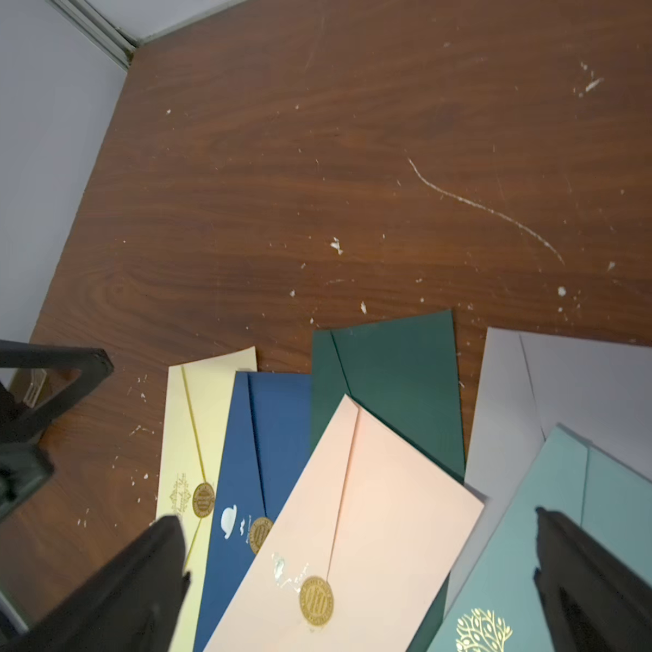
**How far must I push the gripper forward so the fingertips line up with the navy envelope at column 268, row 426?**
Roughly 17.4 cm

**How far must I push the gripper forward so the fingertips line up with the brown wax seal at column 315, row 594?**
Roughly 7.9 cm

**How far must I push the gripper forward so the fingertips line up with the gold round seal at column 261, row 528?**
Roughly 12.0 cm

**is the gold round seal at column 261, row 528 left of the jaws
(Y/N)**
Y

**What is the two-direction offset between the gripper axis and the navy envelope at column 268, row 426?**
Left by 6.7 cm; down by 11.9 cm

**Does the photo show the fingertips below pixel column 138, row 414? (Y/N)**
Y

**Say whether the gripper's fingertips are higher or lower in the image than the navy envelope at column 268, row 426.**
Lower

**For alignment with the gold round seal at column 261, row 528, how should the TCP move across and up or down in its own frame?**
Left by 6.6 cm; down by 16.5 cm

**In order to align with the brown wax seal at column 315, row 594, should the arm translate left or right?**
Left

